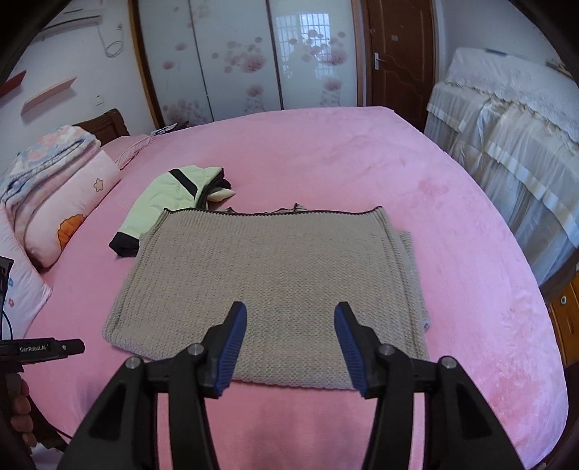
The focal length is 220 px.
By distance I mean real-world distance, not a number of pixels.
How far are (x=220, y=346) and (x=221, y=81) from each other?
2.124 metres

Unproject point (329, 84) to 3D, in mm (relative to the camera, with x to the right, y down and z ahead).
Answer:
(325, -1370, 1448)

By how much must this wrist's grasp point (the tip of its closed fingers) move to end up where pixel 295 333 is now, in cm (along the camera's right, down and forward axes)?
(0.6, 7.2, 14.2)

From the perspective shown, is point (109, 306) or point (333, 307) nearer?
point (333, 307)

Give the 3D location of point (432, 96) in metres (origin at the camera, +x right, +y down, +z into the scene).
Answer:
(1.059, -1.131, 1.093)

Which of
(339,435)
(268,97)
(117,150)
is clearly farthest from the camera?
(268,97)

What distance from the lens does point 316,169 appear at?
22.40 inches

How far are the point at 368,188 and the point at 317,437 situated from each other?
0.489m

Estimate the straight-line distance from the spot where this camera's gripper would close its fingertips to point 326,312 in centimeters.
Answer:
17.2

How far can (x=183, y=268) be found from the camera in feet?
1.180

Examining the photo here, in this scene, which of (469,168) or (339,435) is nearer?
(339,435)

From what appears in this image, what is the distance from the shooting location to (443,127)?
109.1 centimetres

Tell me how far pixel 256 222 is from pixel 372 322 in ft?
0.902

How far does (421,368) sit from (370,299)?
0.762 feet

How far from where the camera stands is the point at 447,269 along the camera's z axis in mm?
302

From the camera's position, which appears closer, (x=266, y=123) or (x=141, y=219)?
(x=141, y=219)

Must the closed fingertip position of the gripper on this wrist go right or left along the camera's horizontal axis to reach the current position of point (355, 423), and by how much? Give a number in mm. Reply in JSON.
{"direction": "right", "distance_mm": 71}

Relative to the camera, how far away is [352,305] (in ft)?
0.942

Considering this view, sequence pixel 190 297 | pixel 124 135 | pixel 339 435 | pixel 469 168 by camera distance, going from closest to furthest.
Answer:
pixel 339 435 < pixel 190 297 < pixel 469 168 < pixel 124 135

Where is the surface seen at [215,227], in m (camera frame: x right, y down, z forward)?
(-0.144, -0.042, 0.409)

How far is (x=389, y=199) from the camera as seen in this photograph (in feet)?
1.460

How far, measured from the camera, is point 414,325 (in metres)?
0.242

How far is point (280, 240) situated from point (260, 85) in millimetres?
1788

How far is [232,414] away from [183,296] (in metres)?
0.199

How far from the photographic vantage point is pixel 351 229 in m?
0.381

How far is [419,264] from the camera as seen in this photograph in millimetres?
319

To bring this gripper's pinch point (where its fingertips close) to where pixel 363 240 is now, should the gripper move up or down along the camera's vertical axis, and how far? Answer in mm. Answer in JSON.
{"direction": "up", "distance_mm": 50}
